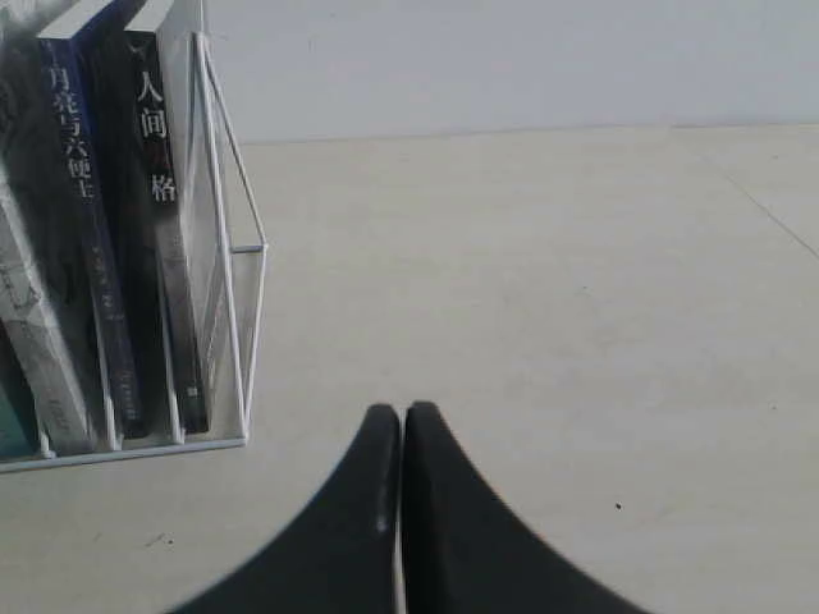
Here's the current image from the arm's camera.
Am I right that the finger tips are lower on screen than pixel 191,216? Yes
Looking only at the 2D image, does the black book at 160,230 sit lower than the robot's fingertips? No
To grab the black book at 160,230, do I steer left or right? Left
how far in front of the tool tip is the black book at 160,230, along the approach Roughly 16.2 centimeters
